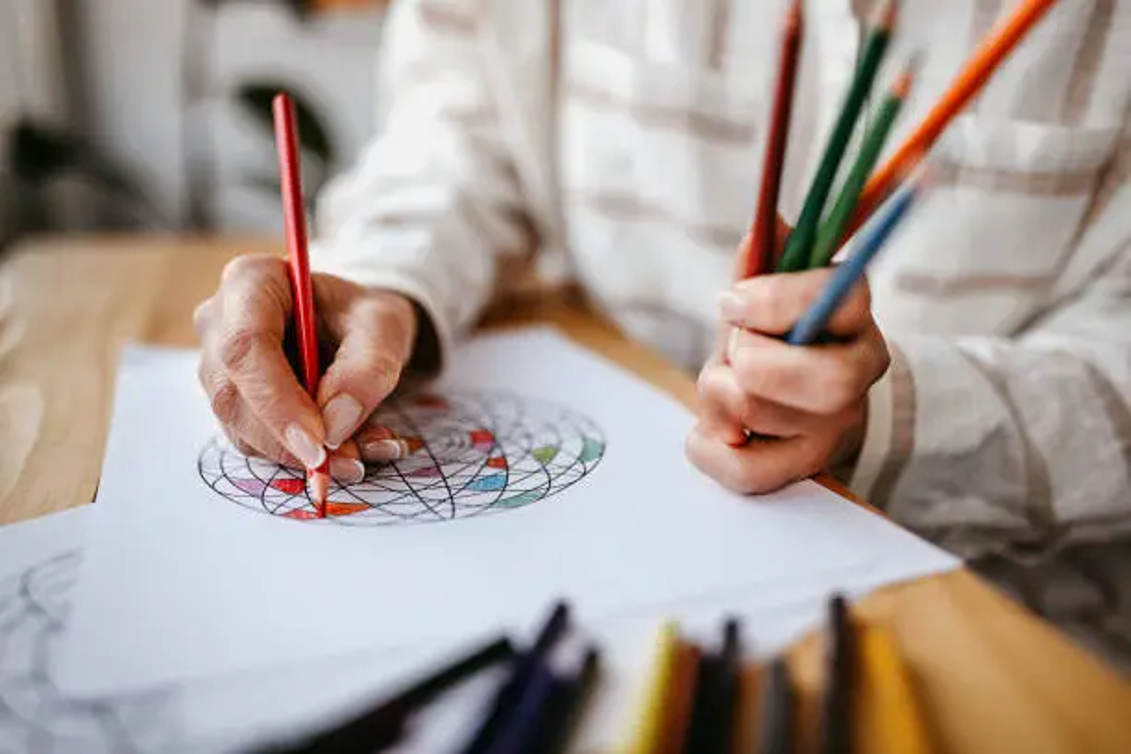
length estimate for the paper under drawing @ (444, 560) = 0.289 m.
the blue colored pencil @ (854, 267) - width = 0.007 m.
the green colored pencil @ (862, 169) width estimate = 0.006 m.
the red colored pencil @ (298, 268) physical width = 0.007 m.
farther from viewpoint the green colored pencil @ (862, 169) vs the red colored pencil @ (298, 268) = The red colored pencil.
